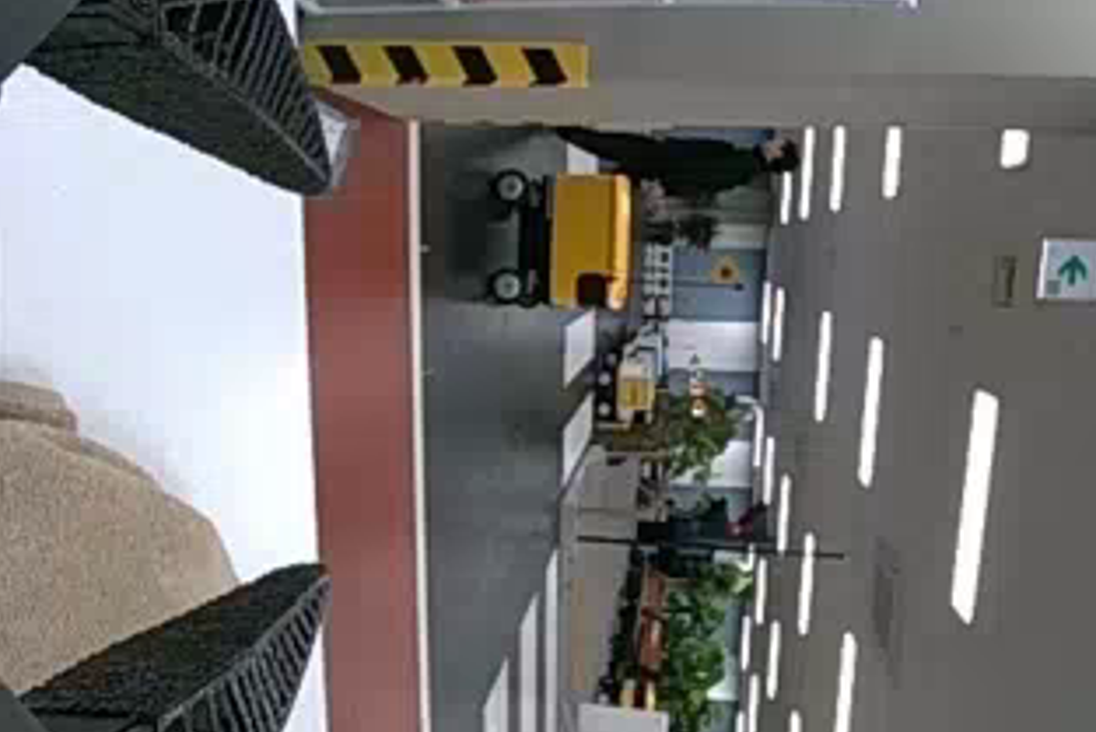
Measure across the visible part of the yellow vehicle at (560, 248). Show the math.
Real span ≈ 69.6 cm
Edges: (558, 307), (563, 178)
Span in pixels = √((563 - 558)² + (307 - 178)²) = 129 px
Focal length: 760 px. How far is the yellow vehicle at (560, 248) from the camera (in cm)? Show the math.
Depth = focal length × real span / span in pixels = 760 × 69.6 / 129 = 410.0 cm
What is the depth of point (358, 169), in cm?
251.4
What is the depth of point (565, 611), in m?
6.923
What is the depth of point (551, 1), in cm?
186.7
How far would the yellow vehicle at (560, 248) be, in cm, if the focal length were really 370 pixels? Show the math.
Depth = focal length × real span / span in pixels = 370 × 69.6 / 129 = 199.6 cm
